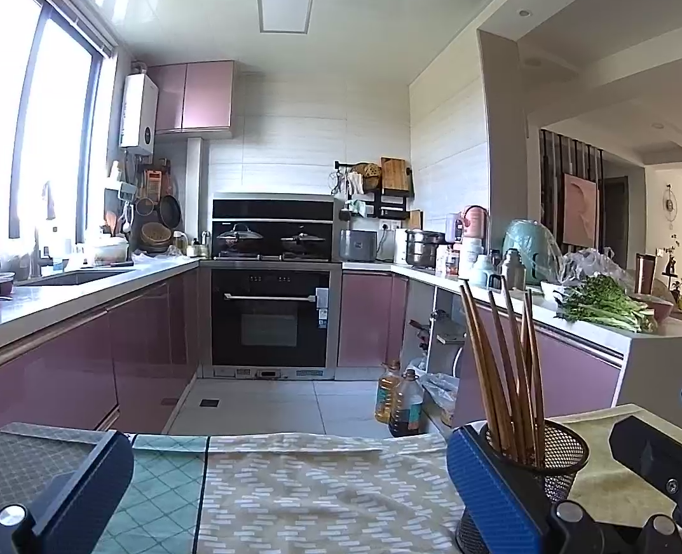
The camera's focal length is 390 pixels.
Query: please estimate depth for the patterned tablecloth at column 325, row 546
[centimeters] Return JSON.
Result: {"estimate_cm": 24.5}
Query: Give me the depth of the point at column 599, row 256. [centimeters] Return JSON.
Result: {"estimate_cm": 114.8}
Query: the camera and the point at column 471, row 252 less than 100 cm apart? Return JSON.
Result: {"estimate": false}
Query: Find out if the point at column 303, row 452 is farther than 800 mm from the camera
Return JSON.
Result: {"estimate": false}
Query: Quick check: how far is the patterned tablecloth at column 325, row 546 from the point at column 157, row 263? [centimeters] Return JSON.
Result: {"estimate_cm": 185.8}
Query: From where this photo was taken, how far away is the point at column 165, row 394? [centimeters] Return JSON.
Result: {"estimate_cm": 159.3}
